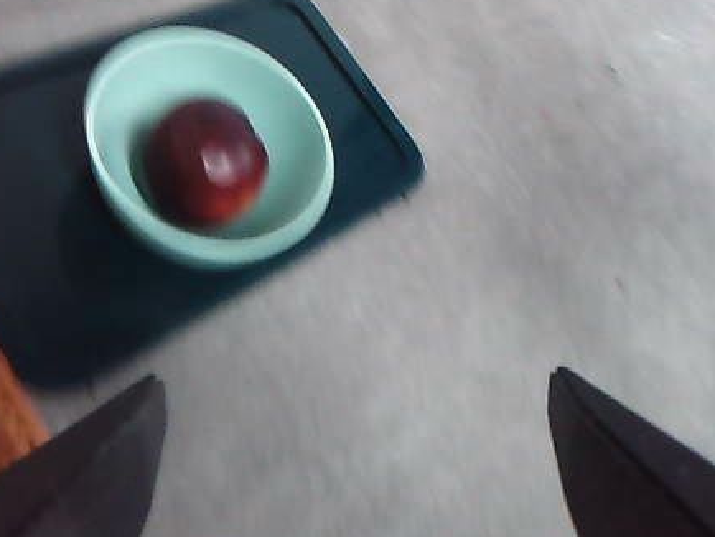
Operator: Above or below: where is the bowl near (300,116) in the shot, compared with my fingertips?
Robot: Above
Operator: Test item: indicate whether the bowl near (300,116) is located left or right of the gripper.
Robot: Left
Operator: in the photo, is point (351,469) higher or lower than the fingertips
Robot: Lower
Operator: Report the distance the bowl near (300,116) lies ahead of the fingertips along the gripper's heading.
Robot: 29.0 cm
